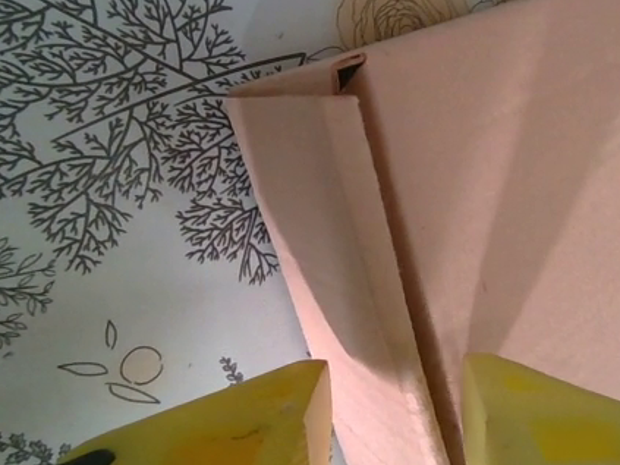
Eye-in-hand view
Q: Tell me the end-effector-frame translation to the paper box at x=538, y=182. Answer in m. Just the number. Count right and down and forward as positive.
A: [0.026, -0.026, 0.023]
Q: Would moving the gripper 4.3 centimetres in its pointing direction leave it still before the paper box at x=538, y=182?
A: nope
